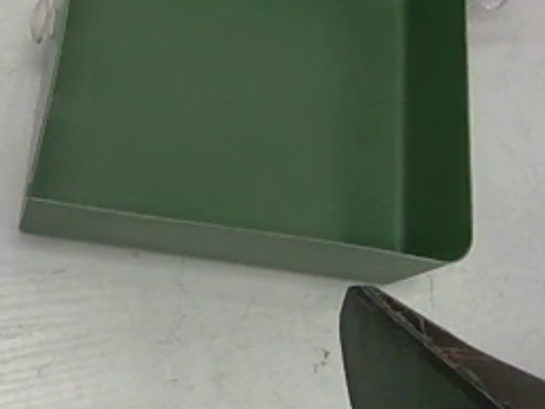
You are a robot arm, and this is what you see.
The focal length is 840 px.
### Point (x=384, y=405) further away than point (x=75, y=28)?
Nope.

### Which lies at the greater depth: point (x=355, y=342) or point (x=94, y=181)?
Point (x=94, y=181).

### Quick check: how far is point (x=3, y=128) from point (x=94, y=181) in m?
0.050 metres.

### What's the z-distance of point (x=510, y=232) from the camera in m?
0.467 metres.

